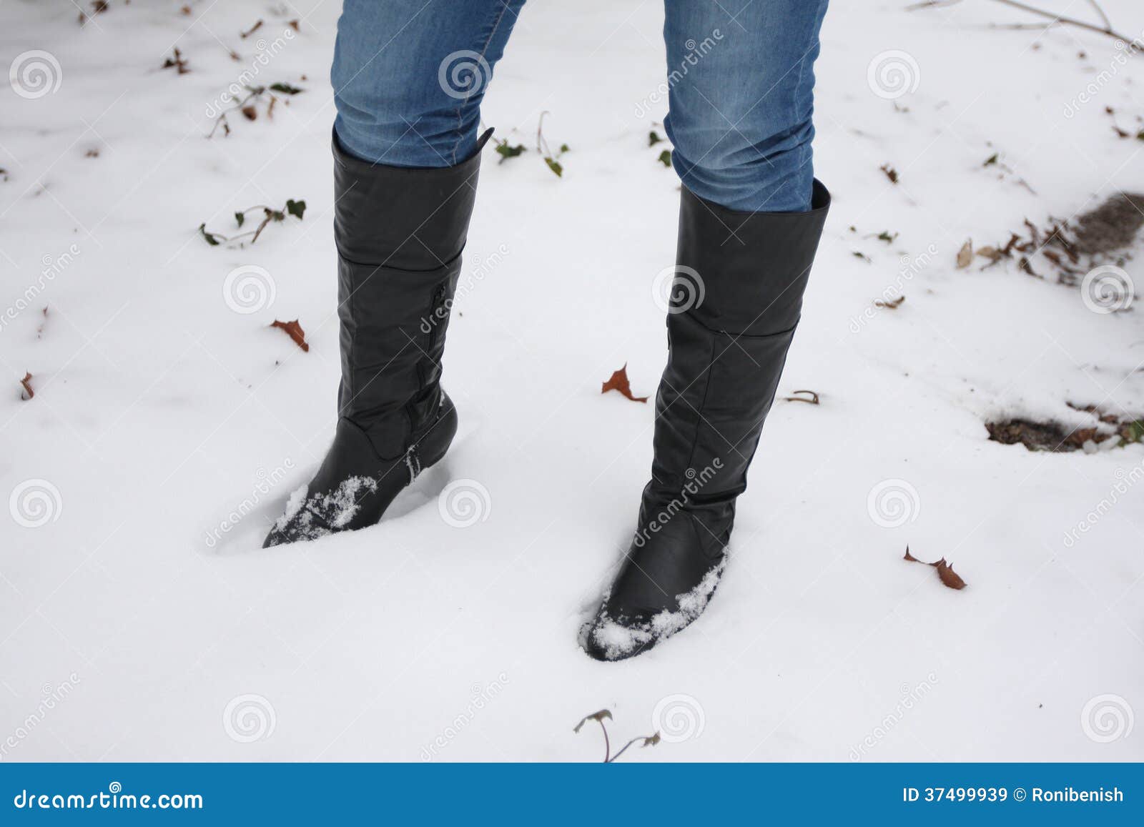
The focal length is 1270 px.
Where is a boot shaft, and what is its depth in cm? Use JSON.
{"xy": [396, 289], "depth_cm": 115.3}
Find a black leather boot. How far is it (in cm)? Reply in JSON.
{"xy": [708, 411], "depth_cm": 114.6}
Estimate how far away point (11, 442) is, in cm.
130.1
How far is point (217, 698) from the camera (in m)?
1.096
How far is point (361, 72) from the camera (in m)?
1.022
